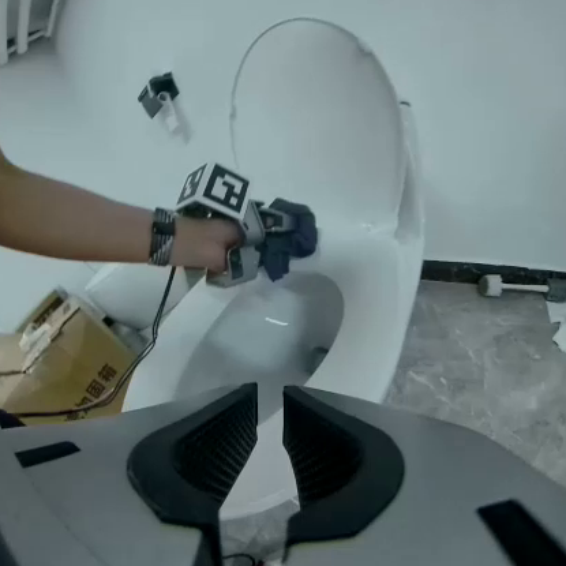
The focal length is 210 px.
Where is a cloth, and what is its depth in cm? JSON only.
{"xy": [300, 242], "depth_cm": 34.1}
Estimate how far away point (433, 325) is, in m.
0.547
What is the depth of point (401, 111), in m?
0.220
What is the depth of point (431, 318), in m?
0.563
